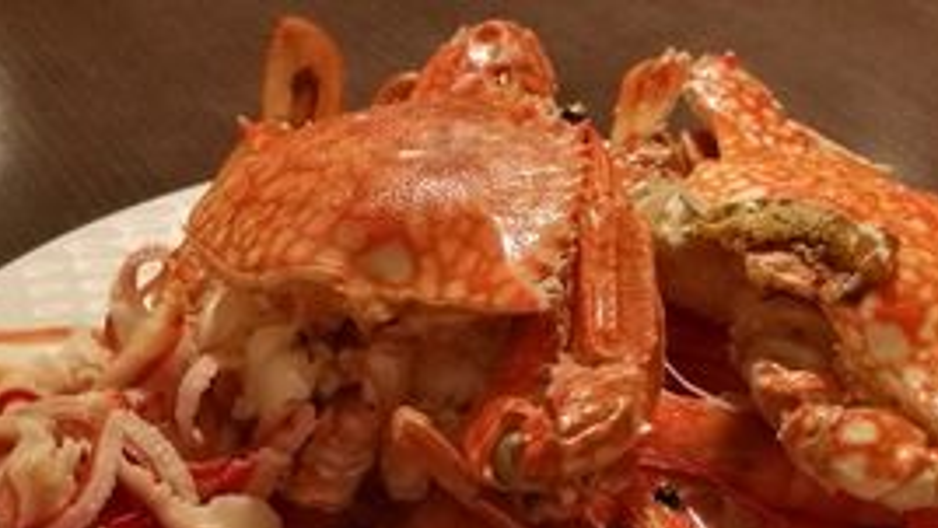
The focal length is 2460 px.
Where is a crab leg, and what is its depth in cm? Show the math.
Position in the image: (586, 354)
Edges: (533, 487), (614, 166)
Span in the image = sqrt((614 - 533)^2 + (487 - 166)^2) = 331 px
Actual span: about 5.3 cm
Distance from the camera = focal length * actual span / span in the image = 2460 * 5.3 / 331 = 39.4 cm
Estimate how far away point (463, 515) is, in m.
0.40
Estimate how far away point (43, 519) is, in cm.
40.7
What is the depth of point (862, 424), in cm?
40.3
